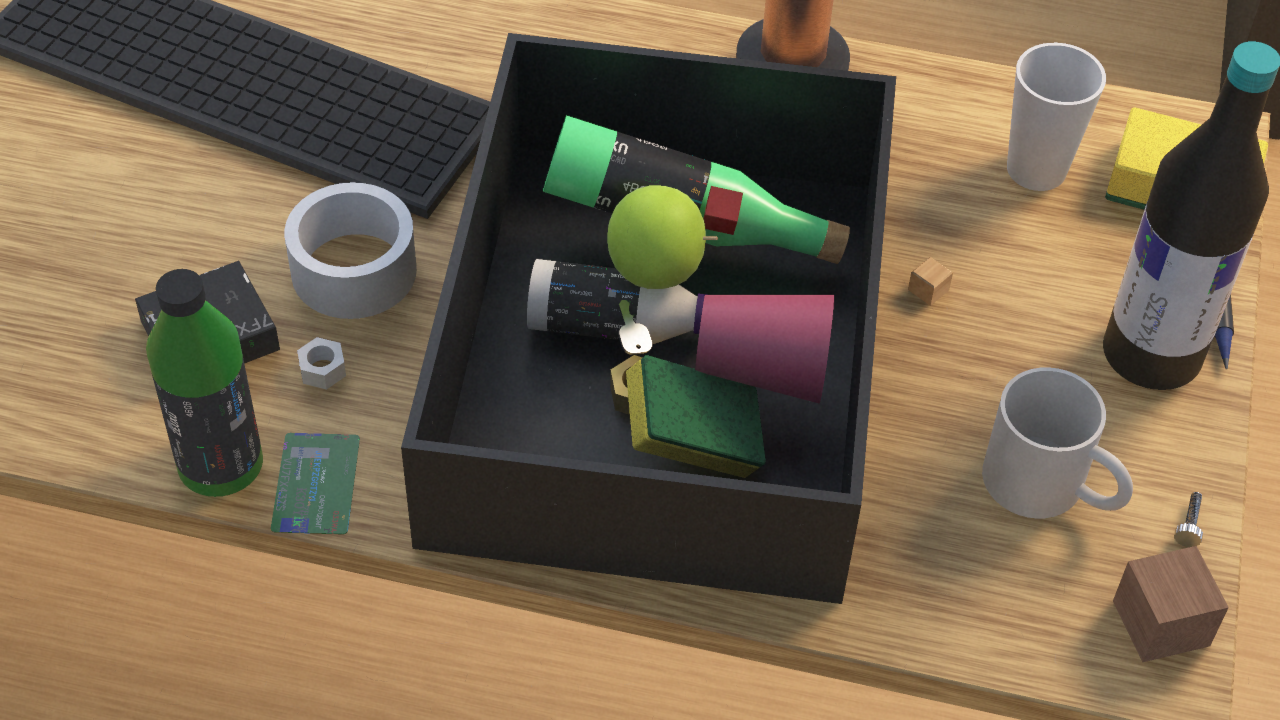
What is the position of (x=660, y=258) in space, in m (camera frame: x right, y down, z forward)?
(0.015, -0.072, 1.448)

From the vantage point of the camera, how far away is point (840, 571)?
1.368 metres

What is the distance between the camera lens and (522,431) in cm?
148.0

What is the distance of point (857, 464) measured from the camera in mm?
1325

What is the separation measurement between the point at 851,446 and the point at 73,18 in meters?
0.791

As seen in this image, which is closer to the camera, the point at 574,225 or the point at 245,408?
the point at 245,408

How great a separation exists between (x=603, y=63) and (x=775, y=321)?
283 mm

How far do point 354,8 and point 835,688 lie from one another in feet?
3.063

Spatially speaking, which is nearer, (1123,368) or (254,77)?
(1123,368)

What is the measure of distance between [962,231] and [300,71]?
0.559m

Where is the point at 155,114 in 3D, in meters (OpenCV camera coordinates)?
(-0.398, -0.202, 1.672)

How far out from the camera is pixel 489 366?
1516mm

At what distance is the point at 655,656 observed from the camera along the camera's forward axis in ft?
7.378

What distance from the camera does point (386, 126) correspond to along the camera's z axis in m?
1.650

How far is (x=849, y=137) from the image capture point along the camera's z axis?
62.95 inches

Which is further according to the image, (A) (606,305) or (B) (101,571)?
(B) (101,571)

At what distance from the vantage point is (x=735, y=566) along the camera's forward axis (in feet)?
4.528
